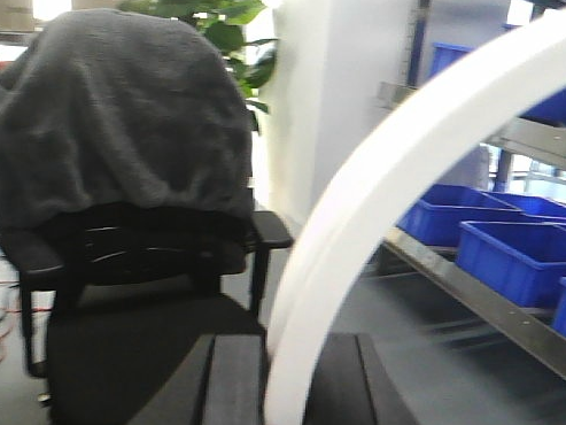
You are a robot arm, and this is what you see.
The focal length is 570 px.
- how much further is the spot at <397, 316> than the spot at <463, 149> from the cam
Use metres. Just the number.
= 2.18
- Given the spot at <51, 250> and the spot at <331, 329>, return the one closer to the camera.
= spot at <51, 250>
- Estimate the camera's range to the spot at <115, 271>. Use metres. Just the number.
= 1.43
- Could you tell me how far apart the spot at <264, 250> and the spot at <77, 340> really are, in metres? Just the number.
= 0.47
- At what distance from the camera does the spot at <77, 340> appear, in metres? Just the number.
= 1.27
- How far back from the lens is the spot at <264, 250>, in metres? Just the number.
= 1.37
